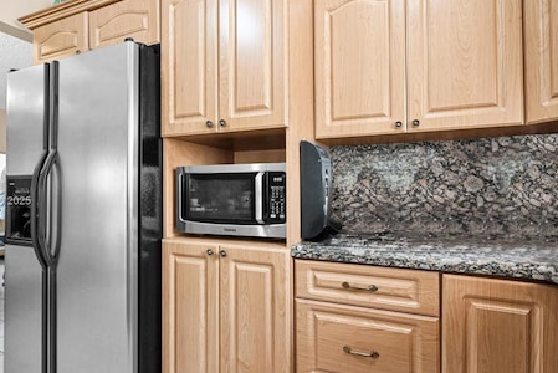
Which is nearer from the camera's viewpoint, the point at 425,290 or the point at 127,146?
the point at 425,290

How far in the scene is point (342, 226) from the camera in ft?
6.27

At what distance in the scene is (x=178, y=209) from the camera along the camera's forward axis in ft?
5.26

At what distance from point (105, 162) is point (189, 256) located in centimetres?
54

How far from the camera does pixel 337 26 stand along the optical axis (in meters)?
1.71

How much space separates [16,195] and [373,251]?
171 cm

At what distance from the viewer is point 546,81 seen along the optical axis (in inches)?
53.7

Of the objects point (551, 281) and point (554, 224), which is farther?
point (554, 224)

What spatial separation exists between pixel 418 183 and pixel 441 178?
0.11 m

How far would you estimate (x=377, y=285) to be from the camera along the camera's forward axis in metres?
1.25

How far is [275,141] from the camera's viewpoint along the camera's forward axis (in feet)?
6.16

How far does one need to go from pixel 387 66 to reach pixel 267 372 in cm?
140

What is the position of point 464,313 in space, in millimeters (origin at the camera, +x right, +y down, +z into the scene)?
(592, 410, 1133)

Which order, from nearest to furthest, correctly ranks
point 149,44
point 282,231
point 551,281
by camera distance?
1. point 551,281
2. point 282,231
3. point 149,44

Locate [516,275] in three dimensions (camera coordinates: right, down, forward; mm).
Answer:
(705, 267, 1062)

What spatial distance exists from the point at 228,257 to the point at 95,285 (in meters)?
0.59

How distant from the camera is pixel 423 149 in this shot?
1799 millimetres

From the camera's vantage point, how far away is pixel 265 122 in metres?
1.44

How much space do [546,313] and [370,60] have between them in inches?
46.3

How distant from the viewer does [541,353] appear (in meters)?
1.03

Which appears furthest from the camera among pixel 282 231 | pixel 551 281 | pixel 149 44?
pixel 149 44

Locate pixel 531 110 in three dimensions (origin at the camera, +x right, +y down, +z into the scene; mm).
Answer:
(975, -293, 1413)

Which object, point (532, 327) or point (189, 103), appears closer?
point (532, 327)
